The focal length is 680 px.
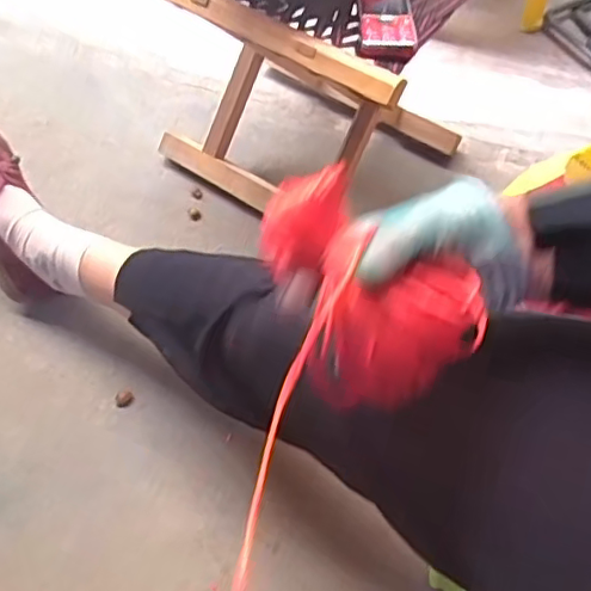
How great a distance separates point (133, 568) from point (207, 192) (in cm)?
48.7

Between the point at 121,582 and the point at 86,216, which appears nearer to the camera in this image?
the point at 121,582

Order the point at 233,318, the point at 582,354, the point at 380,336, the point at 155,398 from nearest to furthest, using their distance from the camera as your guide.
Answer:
the point at 380,336 → the point at 582,354 → the point at 233,318 → the point at 155,398

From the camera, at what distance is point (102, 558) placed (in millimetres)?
711

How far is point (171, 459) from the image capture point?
0.769 metres

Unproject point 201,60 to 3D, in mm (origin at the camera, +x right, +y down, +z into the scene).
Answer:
(-151, -376, 1062)

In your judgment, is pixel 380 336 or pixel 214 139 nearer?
pixel 380 336

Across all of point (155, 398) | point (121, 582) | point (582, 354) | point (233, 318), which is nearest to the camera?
point (582, 354)

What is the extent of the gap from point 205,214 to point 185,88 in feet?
0.816

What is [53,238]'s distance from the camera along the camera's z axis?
750 mm

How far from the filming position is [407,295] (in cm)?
37.1

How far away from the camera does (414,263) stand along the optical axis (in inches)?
14.86

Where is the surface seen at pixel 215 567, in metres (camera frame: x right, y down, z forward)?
(-0.083, 0.279, 0.715)

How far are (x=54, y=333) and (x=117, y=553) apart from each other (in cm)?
27.3

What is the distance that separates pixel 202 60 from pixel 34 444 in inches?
24.97

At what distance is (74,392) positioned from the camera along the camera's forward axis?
31.65 inches

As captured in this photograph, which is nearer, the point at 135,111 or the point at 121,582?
the point at 121,582

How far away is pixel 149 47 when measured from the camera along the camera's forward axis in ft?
3.533

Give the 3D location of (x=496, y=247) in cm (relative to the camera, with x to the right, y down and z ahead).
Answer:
(11.4, -2.8, 39.0)

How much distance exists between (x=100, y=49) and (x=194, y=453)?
0.693 metres

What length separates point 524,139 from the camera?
104.1cm

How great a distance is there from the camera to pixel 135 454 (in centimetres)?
77.0

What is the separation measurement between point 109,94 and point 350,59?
0.523m
